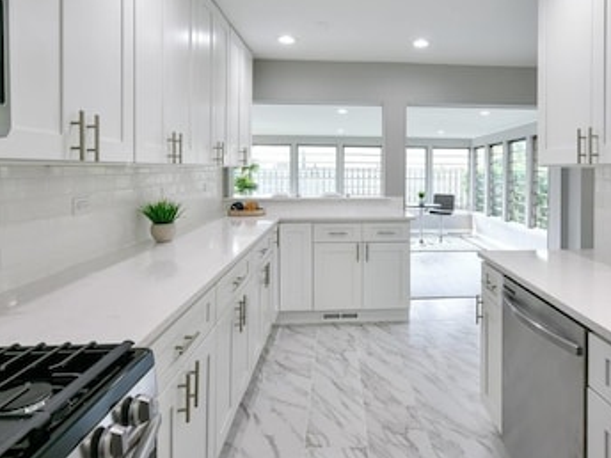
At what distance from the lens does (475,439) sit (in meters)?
2.33

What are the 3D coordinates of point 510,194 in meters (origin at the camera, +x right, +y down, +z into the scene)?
(3.92, -0.66, 8.06)

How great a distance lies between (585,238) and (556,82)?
93.9 inches

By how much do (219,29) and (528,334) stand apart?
9.12 ft

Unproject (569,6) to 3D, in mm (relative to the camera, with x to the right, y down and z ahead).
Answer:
(1241, -1048, 1846)

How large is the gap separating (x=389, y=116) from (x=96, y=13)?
10.5ft

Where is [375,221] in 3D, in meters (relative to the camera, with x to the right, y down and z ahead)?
(0.64, -0.09, 3.94)

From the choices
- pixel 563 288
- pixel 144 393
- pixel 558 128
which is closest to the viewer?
pixel 144 393

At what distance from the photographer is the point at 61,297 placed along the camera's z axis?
171cm

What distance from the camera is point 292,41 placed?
387 centimetres

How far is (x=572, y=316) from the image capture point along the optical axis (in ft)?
4.61

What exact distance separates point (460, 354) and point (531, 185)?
462cm

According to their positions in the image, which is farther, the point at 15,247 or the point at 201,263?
the point at 201,263

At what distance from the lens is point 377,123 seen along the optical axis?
868cm

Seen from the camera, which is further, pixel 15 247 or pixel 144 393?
pixel 15 247

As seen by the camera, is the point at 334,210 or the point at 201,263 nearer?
the point at 201,263

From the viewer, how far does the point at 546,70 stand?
212 cm

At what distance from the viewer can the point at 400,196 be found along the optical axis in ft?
14.3

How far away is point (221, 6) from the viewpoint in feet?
10.3

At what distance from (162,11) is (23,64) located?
3.64 ft

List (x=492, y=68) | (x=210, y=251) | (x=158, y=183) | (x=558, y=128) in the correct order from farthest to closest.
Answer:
1. (x=492, y=68)
2. (x=158, y=183)
3. (x=210, y=251)
4. (x=558, y=128)

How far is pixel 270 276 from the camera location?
11.9ft

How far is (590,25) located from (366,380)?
95.6 inches
